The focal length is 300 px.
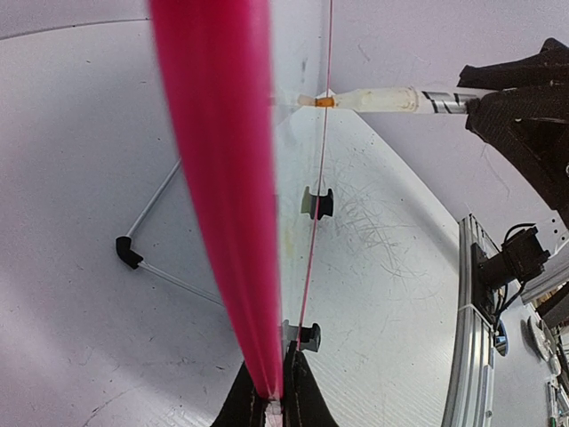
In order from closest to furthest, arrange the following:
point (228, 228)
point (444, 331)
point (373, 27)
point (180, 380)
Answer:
1. point (228, 228)
2. point (180, 380)
3. point (444, 331)
4. point (373, 27)

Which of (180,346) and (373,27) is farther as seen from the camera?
(373,27)

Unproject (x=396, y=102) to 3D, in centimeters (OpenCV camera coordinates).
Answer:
(4.1, -3.6, 9.3)

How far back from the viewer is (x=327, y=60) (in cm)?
63.7

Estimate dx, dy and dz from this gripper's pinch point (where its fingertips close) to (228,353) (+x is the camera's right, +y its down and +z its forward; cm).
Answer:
(-3.6, 5.4, 10.8)

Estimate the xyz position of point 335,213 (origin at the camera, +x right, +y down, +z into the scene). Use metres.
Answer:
(0.073, 0.007, 0.370)

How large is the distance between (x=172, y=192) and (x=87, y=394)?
0.180 m

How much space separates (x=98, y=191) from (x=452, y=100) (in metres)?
0.245

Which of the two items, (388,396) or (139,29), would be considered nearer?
(388,396)

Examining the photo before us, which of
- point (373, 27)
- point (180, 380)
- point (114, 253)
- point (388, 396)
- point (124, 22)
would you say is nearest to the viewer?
point (180, 380)

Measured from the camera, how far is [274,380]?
62 mm

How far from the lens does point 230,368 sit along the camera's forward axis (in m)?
0.196

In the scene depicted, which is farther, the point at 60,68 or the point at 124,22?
the point at 124,22

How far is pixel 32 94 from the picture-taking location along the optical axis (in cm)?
22.4

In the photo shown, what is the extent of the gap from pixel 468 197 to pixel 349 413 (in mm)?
593

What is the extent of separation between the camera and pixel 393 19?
525 mm

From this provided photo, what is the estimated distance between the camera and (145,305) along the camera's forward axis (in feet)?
0.626

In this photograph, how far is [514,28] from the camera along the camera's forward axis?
40.2 centimetres

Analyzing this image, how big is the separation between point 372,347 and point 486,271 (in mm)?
355

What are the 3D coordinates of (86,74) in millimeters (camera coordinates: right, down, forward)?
(-220, -155, 279)

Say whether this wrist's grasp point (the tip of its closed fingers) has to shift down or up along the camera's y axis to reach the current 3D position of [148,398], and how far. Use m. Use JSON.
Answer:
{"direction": "down", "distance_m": 0.069}

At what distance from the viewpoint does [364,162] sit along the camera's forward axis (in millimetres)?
504

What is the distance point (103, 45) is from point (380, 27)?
21.12 inches

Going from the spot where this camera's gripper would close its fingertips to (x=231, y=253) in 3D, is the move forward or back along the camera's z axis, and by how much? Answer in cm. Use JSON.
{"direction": "back", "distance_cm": 4.7}

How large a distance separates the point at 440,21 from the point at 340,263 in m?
0.541

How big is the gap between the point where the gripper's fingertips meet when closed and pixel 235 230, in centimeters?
6.9

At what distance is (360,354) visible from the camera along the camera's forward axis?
0.860ft
